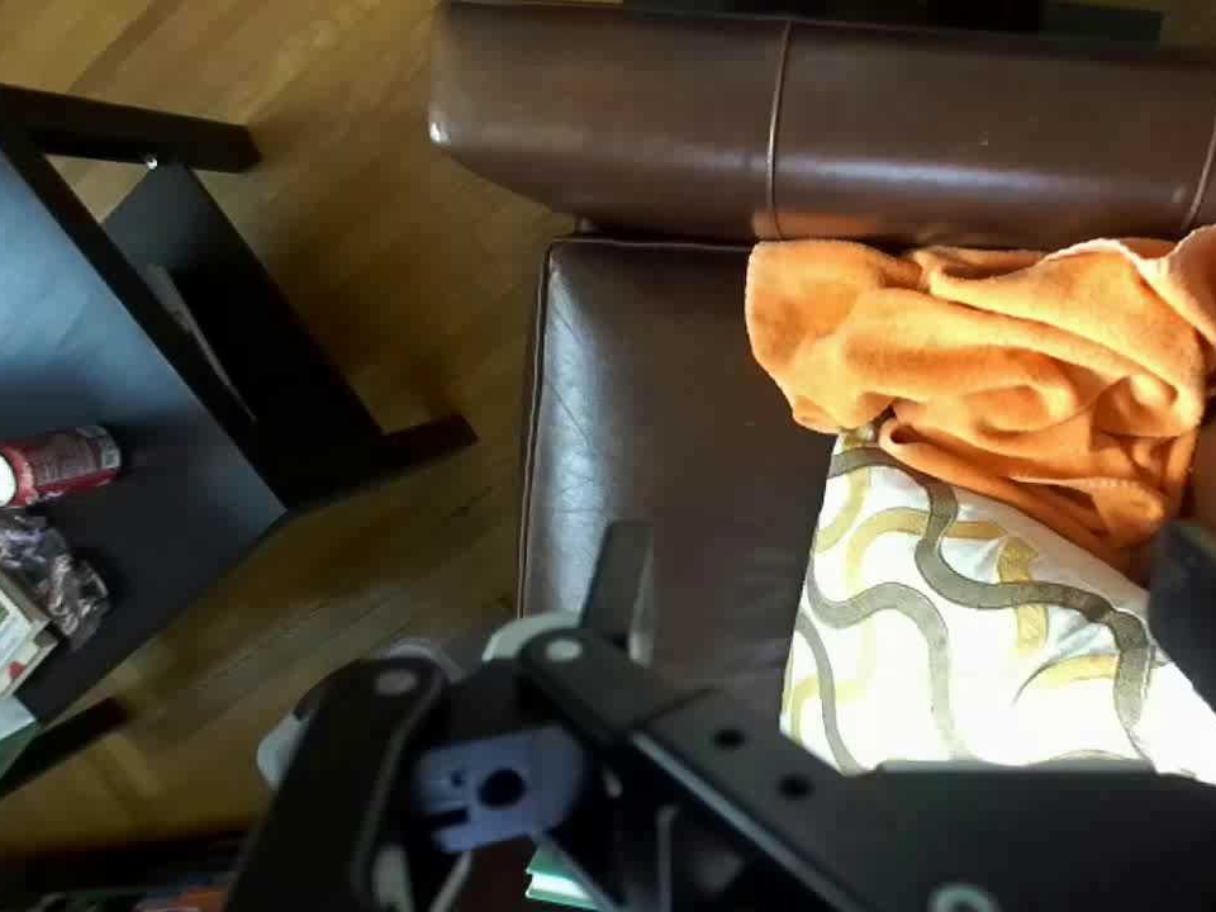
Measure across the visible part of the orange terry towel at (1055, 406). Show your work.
Actual size ≈ 20.2 cm
Endpoints: (1046, 255), (1063, 533)
Apparent size = √((1063 − 1046)² + (533 − 255)²) = 279 px
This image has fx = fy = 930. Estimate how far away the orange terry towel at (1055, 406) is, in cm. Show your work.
Distance from the camera = focal length × actual size / apparent size = 930 × 20.2 / 279 = 67.3 cm
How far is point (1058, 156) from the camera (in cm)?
58.6
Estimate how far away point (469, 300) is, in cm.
138.1
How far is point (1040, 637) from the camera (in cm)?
60.5
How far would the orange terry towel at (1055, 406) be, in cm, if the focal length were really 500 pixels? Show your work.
Distance from the camera = focal length × actual size / apparent size = 500 × 20.2 / 279 = 36.2 cm
